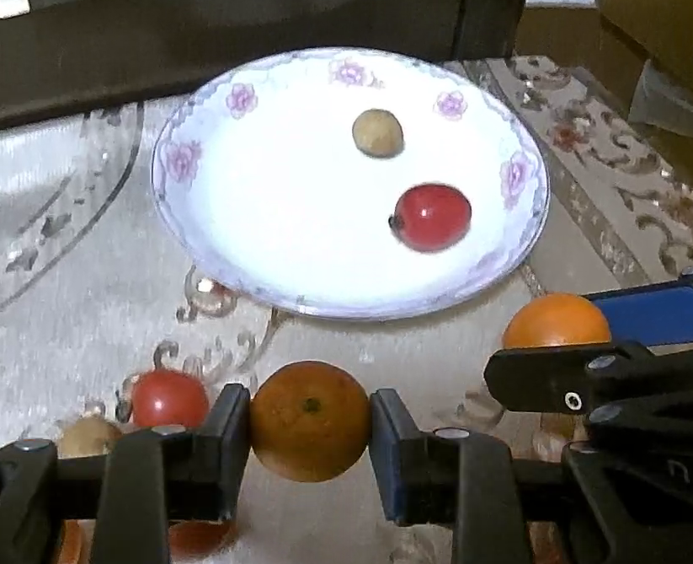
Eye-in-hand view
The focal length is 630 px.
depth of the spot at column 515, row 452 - 23 cm
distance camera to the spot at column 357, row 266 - 27 cm
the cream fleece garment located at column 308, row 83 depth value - not visible
